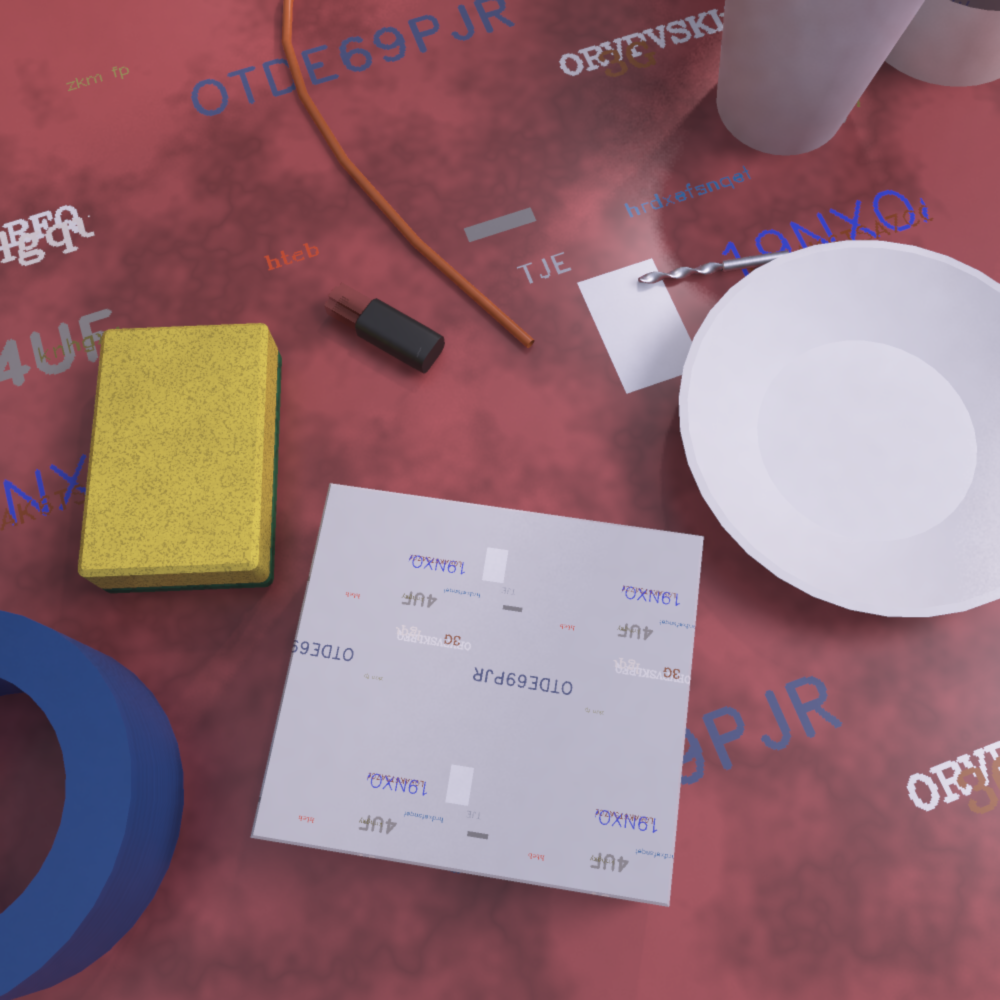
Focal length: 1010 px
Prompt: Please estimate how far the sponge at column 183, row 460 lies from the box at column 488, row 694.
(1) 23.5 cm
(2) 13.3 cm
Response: 2

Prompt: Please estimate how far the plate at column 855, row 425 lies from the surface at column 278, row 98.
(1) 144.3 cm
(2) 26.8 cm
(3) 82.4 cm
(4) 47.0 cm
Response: 2

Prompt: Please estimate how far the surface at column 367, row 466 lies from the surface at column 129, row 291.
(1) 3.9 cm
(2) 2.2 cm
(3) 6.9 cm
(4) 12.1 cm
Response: 4

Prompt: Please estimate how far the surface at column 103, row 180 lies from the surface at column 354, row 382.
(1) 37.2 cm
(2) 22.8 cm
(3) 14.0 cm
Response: 3

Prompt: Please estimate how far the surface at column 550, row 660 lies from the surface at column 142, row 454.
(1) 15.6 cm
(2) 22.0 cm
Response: 1

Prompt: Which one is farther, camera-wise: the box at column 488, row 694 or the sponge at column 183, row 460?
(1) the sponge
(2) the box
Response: 1

